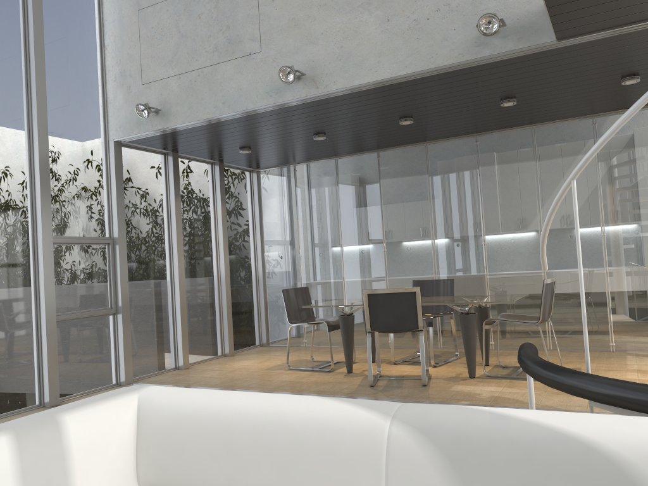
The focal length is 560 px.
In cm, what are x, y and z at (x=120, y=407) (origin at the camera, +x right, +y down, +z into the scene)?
(-79, 64, 218)

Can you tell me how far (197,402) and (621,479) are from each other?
1.41 metres

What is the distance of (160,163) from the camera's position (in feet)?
22.8

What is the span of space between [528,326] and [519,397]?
2371 millimetres

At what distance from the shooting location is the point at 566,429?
1518mm

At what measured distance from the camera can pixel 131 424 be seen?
7.13ft

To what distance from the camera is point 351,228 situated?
7.89 metres

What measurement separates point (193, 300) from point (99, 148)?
7.42 ft

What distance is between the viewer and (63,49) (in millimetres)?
5839

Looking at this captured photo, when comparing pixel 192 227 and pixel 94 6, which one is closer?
pixel 94 6

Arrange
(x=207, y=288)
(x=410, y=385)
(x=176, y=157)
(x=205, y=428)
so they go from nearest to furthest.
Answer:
(x=205, y=428)
(x=410, y=385)
(x=176, y=157)
(x=207, y=288)

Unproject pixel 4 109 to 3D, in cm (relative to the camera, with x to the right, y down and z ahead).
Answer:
(-297, -124, 522)

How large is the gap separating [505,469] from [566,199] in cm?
568

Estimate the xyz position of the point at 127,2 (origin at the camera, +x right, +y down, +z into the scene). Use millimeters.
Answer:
(-2135, -2610, 6099)

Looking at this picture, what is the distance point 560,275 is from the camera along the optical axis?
661 centimetres

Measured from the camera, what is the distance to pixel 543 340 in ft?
16.9

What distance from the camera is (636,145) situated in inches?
246

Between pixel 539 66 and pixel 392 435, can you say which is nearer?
pixel 392 435

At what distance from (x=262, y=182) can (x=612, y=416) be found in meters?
7.40

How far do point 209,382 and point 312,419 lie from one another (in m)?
4.40

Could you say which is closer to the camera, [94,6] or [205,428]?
[205,428]

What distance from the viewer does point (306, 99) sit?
16.6 ft

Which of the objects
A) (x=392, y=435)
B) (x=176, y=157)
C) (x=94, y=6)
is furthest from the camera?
(x=176, y=157)
